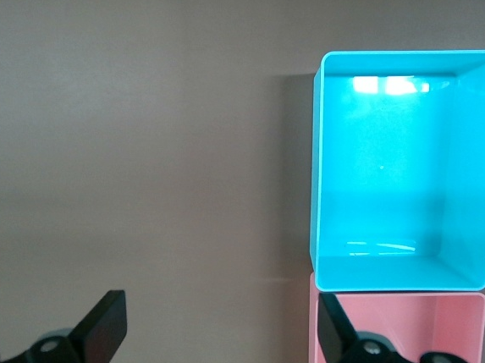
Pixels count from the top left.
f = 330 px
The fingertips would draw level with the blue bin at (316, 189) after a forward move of 285mm.
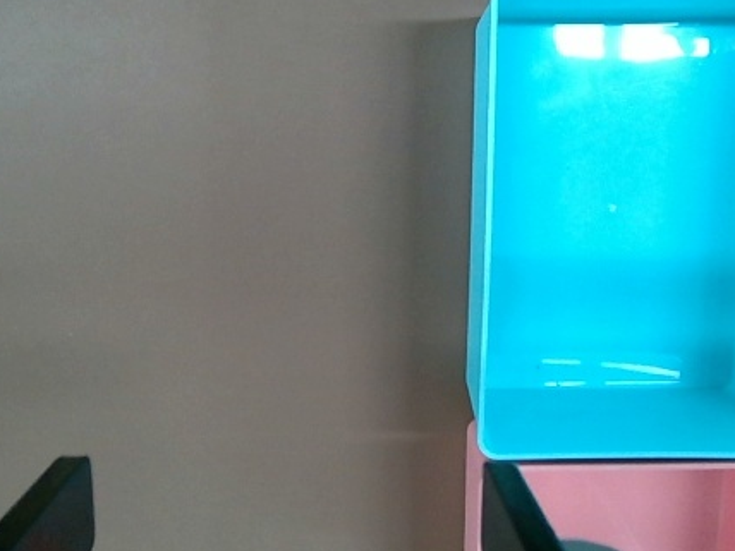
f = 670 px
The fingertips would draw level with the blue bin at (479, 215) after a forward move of 307mm.
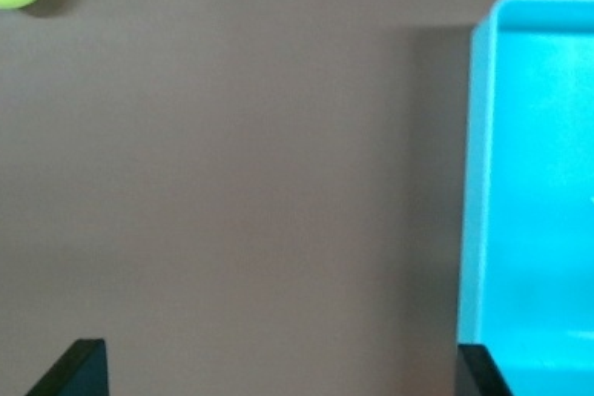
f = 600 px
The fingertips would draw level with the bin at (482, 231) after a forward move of 244mm.
